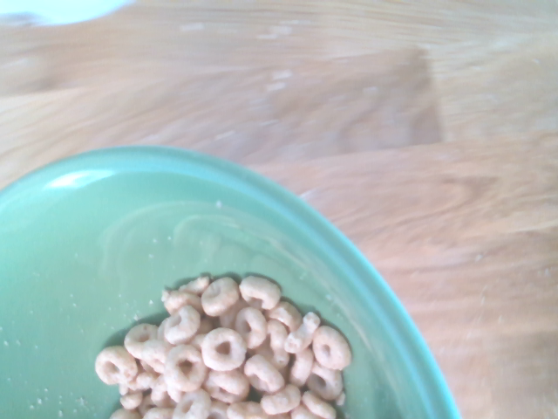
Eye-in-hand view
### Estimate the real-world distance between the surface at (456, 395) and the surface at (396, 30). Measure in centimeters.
18.6

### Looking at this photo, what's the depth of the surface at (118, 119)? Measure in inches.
10.5

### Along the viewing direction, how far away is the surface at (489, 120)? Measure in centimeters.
27.2

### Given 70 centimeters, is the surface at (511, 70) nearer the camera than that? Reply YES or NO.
YES

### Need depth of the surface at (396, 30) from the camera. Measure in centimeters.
27.6

